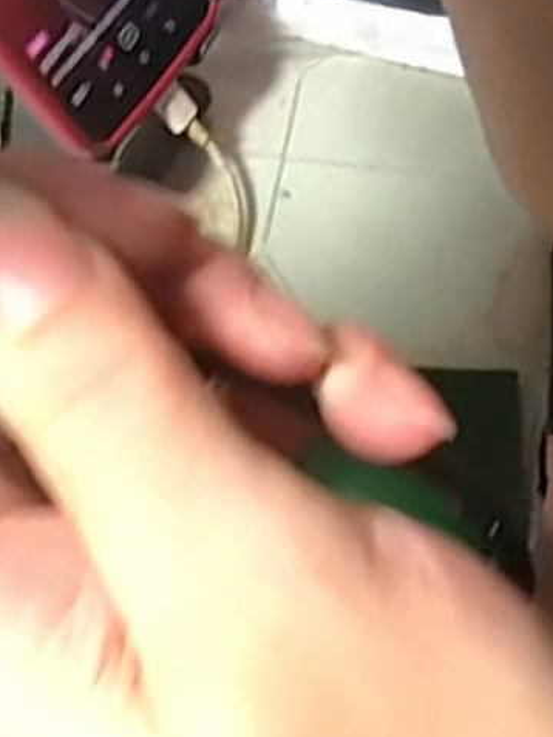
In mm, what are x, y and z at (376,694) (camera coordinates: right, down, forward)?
(8, 28, 89)

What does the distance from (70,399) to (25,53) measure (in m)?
0.225

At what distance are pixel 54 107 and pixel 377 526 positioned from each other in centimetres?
23.9

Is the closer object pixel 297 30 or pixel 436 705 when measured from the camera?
pixel 436 705

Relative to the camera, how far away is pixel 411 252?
1.160ft

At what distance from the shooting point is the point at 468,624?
95 millimetres

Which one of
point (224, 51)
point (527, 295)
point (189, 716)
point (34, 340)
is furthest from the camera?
point (224, 51)

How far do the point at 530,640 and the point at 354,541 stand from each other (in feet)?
0.062

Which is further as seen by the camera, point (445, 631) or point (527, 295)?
point (527, 295)

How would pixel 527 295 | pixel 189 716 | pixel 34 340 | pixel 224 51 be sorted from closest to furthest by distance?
pixel 189 716
pixel 34 340
pixel 527 295
pixel 224 51

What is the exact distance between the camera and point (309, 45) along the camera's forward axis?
39.2cm

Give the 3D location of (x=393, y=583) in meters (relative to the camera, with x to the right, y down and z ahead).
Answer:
(0.010, 0.019, 0.094)

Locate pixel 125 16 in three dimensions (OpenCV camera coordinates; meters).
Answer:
(-0.049, -0.116, 0.321)

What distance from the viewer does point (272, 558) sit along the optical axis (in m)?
0.092

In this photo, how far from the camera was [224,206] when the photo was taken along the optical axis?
362mm

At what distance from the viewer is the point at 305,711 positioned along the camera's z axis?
0.087 metres

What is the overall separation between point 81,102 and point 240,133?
3.19 inches

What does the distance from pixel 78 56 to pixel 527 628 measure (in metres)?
0.260

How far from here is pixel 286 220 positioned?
36.0cm

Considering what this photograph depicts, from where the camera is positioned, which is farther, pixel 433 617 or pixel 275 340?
pixel 275 340

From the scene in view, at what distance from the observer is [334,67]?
0.387 meters

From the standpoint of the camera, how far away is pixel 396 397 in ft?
0.426
